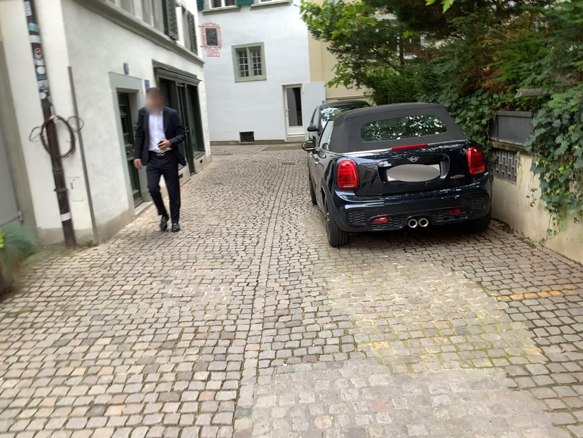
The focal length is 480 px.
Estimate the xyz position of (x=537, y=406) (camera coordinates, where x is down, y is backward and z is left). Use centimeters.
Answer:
(87, -226, -117)

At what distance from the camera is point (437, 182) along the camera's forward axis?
15.5 feet

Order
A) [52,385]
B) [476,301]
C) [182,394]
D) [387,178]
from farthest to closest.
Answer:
[387,178], [476,301], [52,385], [182,394]

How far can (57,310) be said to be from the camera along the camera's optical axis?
3938 millimetres

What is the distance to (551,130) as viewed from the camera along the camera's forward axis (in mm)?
4008

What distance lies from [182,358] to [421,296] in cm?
177

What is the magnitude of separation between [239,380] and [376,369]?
772mm

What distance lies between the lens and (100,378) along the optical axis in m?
2.86

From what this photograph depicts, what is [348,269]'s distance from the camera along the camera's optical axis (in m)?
4.32

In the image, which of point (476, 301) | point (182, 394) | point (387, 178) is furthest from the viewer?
point (387, 178)

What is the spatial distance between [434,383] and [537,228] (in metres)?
2.66

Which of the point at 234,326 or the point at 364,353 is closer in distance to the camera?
the point at 364,353

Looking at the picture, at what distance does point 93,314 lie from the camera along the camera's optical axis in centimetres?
381

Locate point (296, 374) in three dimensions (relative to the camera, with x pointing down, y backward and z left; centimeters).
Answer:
(88, -275, -5)

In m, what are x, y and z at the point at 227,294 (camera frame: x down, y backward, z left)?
(0.63, -4.04, 0.49)

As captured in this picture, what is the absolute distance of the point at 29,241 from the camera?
4523 millimetres

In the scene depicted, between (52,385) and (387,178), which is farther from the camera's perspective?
(387,178)

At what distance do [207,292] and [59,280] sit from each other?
63.4 inches

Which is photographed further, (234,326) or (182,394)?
(234,326)

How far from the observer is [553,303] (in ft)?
10.6

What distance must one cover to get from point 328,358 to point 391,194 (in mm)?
2180

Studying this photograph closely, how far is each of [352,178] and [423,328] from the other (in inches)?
74.7

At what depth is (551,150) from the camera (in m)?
4.00
